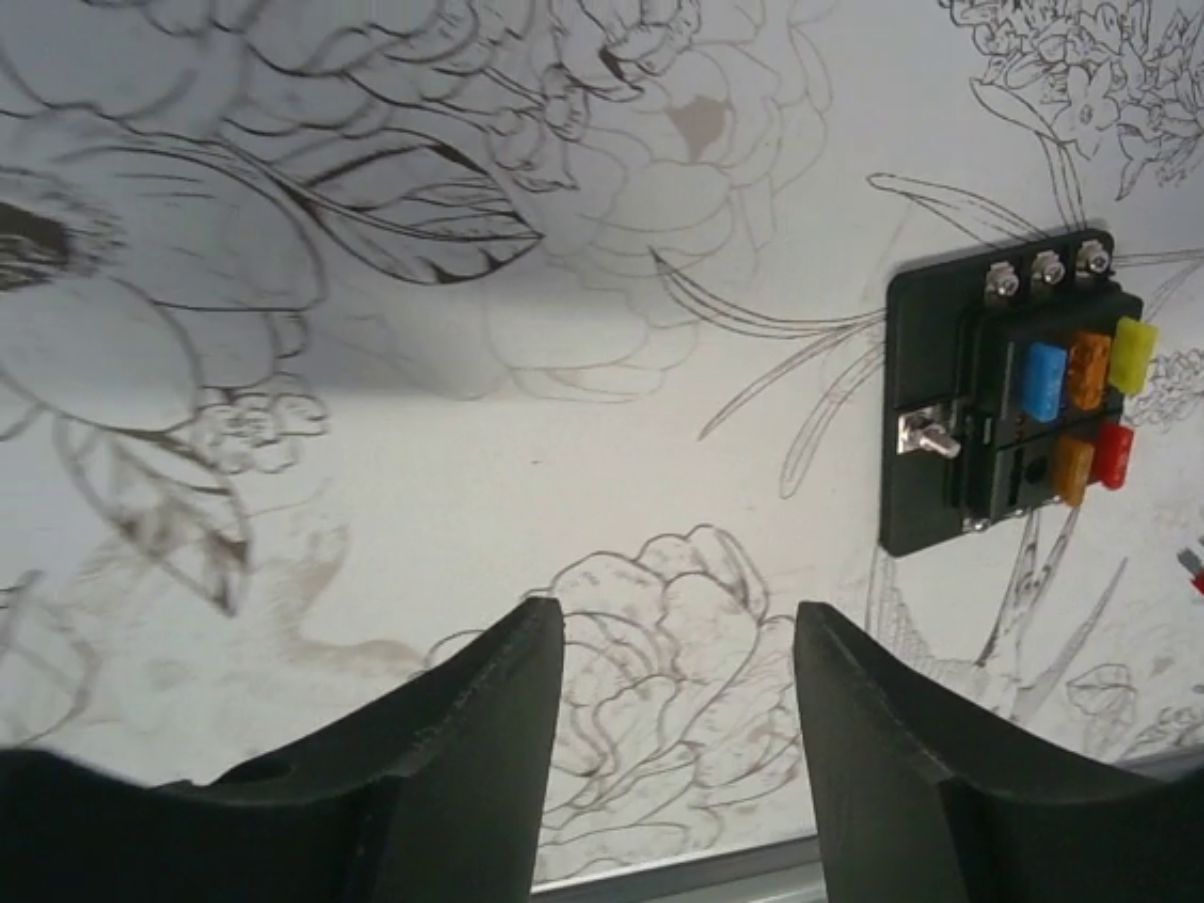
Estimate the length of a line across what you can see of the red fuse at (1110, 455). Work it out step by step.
Physical span ~ 1.8 cm
Edge pixels: (1105, 486), (1117, 423)
Apparent span = sqrt((1117 - 1105)**2 + (486 - 423)**2) = 64 px
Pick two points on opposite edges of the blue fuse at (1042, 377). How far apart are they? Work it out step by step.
Physical span ~ 1.9 cm
Edge pixels: (1035, 418), (1048, 345)
Apparent span = sqrt((1048 - 1035)**2 + (418 - 345)**2) = 74 px
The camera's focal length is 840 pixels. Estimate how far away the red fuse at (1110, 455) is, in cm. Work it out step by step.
Depth = focal length * physical span / apparent span = 840 * 1.8 / 64 = 23.6 cm
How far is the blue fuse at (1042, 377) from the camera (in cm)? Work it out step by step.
Depth = focal length * physical span / apparent span = 840 * 1.9 / 74 = 21.6 cm
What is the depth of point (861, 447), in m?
0.23
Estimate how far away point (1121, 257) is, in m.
0.24
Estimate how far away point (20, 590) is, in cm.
16.5
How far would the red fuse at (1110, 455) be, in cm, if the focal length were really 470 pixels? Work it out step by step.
Depth = focal length * physical span / apparent span = 470 * 1.8 / 64 = 13.2 cm
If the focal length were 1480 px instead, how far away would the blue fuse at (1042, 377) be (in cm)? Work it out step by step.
Depth = focal length * physical span / apparent span = 1480 * 1.9 / 74 = 38.0 cm
